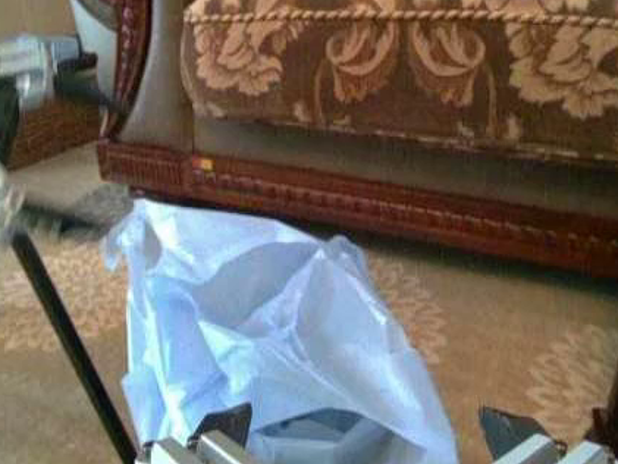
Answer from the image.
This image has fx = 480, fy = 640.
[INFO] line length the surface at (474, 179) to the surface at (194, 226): 64.8 centimetres
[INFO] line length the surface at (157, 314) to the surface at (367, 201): 67.8 centimetres
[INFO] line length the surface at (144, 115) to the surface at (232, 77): 30.3 centimetres
